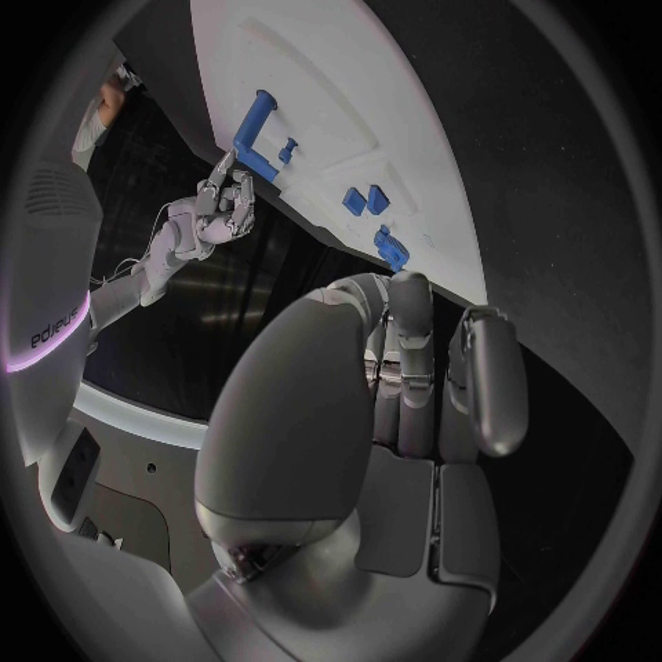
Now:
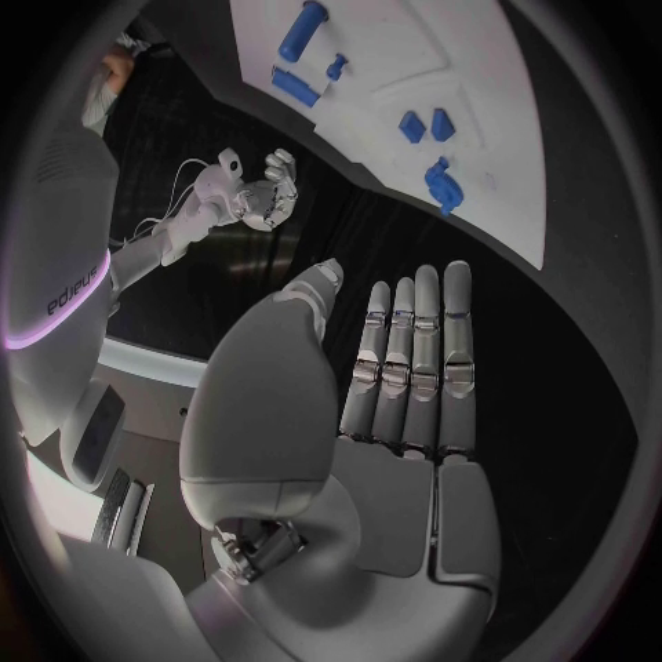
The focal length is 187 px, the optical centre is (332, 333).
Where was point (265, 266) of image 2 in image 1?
[237, 318]
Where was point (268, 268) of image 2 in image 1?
[239, 320]
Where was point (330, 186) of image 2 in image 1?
[299, 244]
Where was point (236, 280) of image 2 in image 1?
[208, 331]
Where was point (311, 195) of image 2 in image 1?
[281, 252]
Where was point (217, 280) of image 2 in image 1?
[188, 332]
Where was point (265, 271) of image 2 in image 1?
[237, 322]
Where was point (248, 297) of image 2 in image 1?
[219, 350]
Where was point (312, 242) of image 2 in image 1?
[282, 297]
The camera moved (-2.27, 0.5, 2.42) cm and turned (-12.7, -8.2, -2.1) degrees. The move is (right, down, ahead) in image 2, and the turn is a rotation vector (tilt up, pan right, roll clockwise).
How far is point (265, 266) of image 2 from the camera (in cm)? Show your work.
Same point in image 1: (237, 318)
Lens distortion: too large to triangulate
Depth: about 114.0 cm
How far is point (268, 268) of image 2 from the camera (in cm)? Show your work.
Same point in image 1: (239, 320)
Lens distortion: too large to triangulate
Depth: about 115.3 cm
